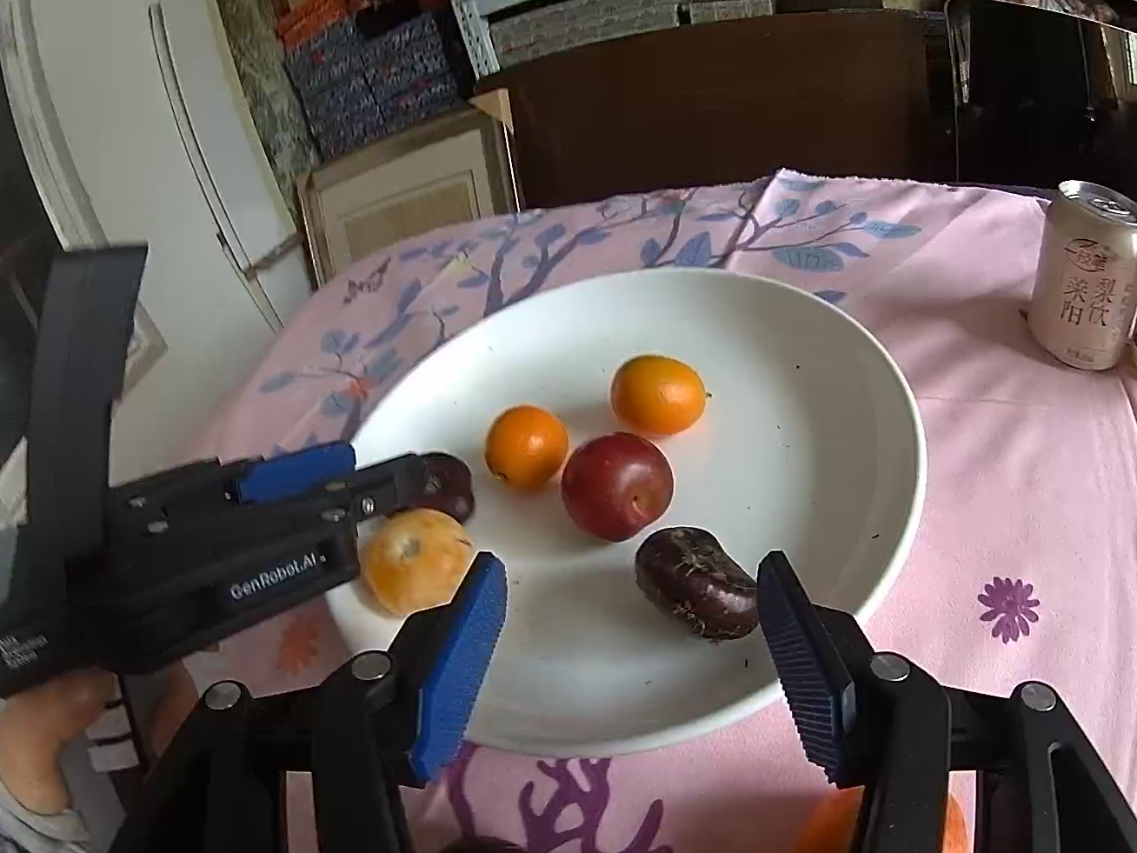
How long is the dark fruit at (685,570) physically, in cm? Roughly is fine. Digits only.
4
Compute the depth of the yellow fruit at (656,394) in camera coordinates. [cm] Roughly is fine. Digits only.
22
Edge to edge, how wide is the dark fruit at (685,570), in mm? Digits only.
26
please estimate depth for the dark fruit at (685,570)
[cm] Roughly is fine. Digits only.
16
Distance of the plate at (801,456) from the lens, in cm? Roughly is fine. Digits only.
22
